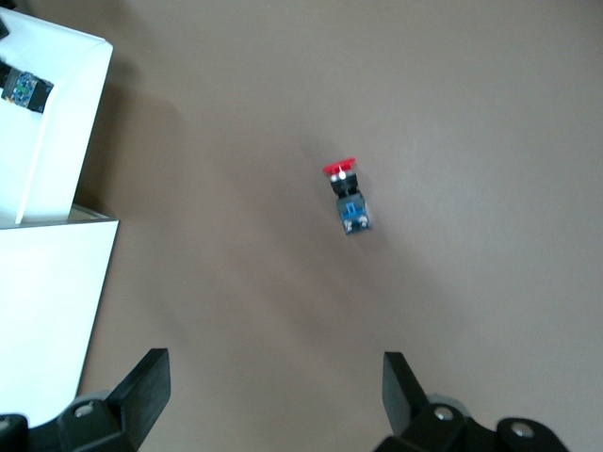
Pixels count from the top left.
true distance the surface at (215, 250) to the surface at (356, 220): 18.8 centimetres.
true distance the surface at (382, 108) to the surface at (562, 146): 18.7 centimetres.
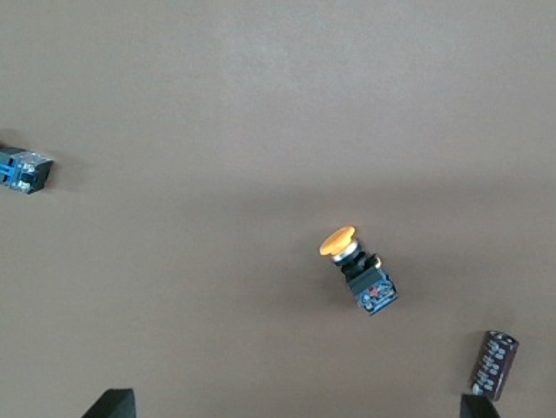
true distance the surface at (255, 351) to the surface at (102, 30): 33.6 centimetres.
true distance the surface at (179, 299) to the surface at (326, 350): 15.3 centimetres.
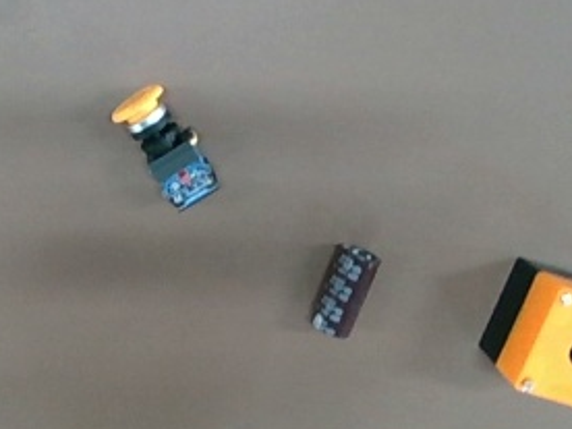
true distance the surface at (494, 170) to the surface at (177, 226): 22.7 centimetres.
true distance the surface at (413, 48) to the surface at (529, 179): 12.9 centimetres.
